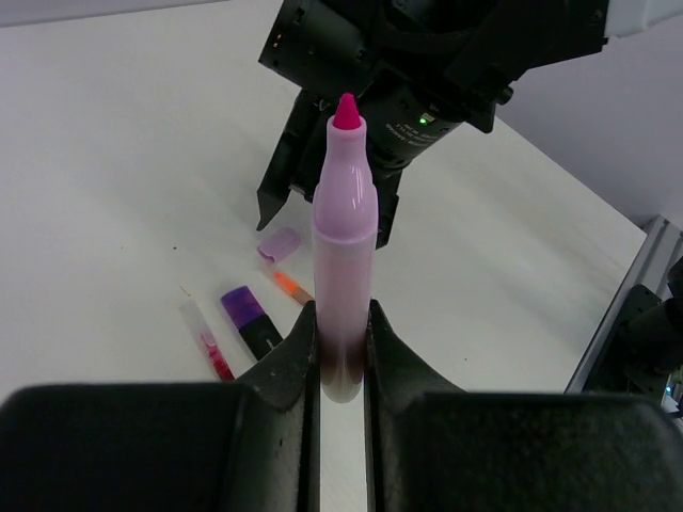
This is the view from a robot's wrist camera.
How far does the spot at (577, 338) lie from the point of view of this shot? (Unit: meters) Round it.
0.46 m.
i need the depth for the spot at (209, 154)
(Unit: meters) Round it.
0.45 m.
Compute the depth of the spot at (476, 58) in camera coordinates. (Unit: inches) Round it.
8 in.
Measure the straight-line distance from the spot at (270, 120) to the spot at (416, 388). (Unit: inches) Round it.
19 in.
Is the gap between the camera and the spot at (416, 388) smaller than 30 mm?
No.
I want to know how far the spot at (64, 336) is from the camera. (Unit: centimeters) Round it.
30 cm.
